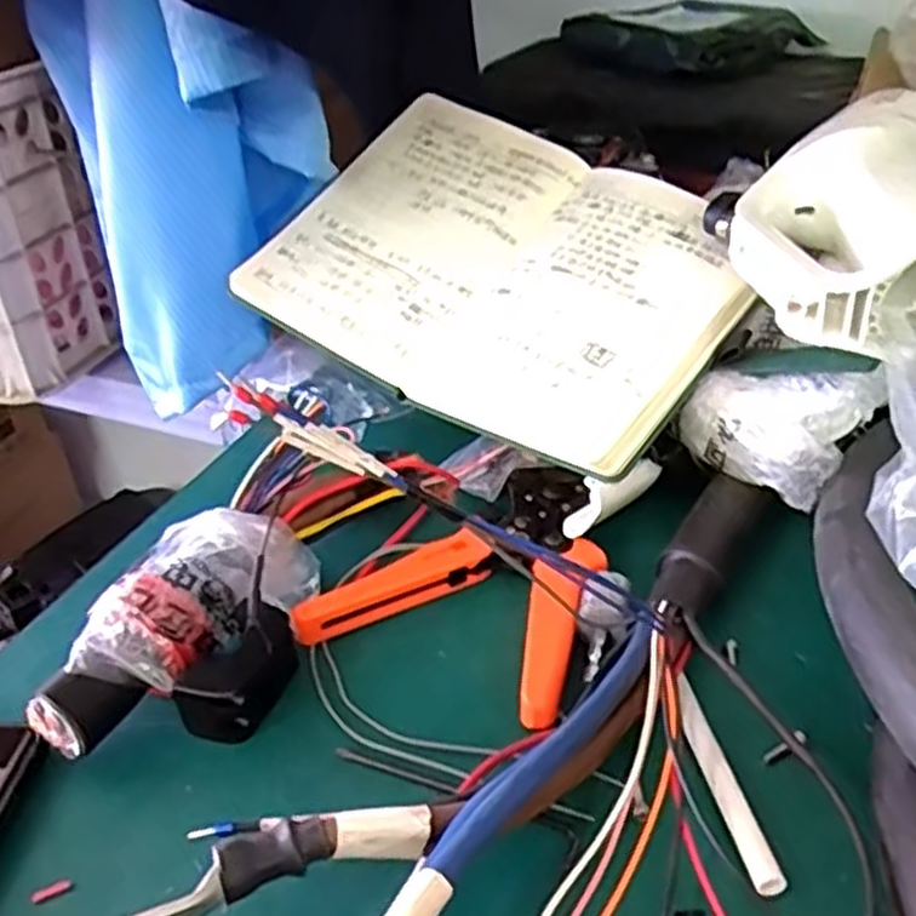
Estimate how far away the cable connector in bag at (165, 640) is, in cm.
39.8
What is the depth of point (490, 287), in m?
0.533
